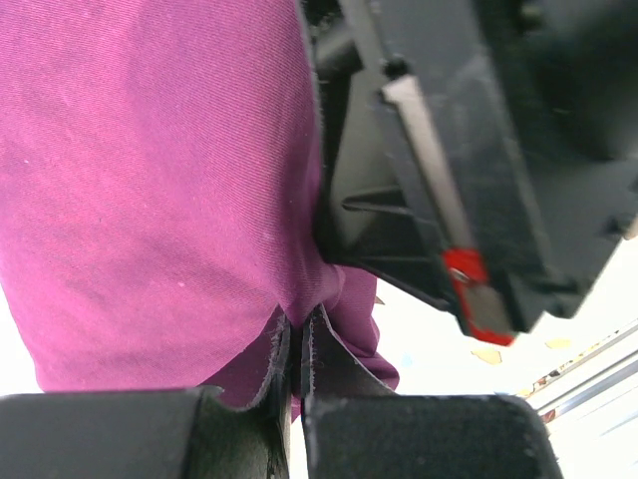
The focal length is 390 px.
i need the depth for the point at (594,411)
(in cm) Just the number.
23.2
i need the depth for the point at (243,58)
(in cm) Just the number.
10.4
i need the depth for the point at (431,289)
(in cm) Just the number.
9.3
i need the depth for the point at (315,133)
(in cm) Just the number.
11.3
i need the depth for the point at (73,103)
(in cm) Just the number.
15.2
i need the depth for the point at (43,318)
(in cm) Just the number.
19.1
